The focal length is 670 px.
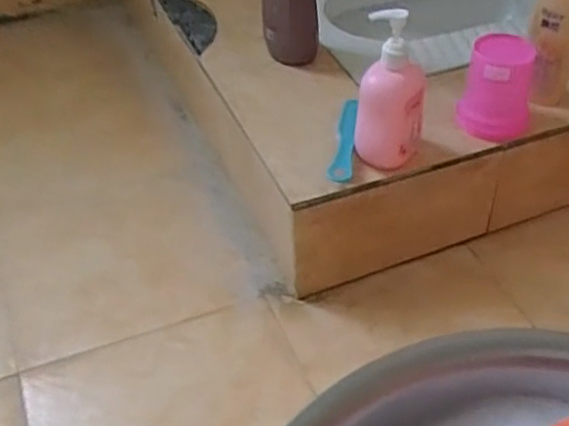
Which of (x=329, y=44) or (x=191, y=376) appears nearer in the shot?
(x=191, y=376)

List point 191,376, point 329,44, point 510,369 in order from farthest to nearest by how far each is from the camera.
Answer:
point 329,44 → point 191,376 → point 510,369

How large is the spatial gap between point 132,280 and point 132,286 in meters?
0.01

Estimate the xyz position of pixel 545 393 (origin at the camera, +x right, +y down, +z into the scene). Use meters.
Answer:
(0.258, 0.179, 0.620)

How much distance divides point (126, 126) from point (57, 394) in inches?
25.87

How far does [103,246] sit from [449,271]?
48.8 centimetres

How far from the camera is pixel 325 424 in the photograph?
1.882 feet

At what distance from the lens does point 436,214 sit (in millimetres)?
897

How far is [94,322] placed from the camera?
0.88 metres

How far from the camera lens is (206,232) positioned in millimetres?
1013

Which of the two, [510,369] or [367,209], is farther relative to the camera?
[367,209]

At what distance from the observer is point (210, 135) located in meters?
1.05

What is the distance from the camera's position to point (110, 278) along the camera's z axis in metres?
0.95

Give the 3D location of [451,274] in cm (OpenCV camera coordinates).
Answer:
(23.3, 8.7, 90.6)

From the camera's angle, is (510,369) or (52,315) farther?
(52,315)

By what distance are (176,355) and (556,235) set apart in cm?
57.2

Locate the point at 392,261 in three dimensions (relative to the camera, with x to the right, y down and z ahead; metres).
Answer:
(0.151, 0.069, 0.915)

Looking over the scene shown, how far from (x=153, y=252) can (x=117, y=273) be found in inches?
2.33

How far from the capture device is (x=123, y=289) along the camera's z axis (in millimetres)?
932

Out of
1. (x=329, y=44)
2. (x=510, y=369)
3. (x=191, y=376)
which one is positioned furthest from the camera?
(x=329, y=44)

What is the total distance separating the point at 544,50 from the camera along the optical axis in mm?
869

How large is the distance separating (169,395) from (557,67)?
2.137 ft

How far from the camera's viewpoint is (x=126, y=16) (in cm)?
150.6
